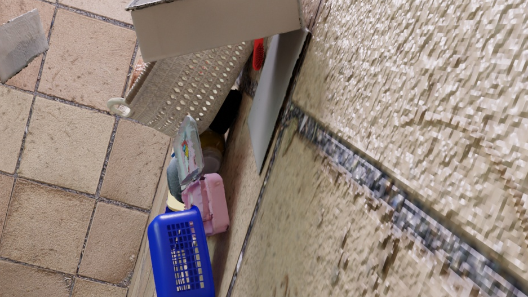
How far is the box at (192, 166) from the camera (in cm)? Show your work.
Edge pixels: (185, 117), (214, 234)
Physical size ~ 16.7 cm
Apparent size = sqrt((214 - 185)**2 + (234 - 117)**2) = 121 px
Focal length ~ 520 px
Depth = focal length * physical size / apparent size = 520 * 16.7 / 121 = 71.8 cm
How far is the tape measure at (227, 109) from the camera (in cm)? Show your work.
Edge pixels: (240, 91), (216, 132)
Physical size ~ 7.3 cm
Apparent size = sqrt((240 - 216)**2 + (132 - 91)**2) = 48 px
Depth = focal length * physical size / apparent size = 520 * 7.3 / 48 = 79.1 cm
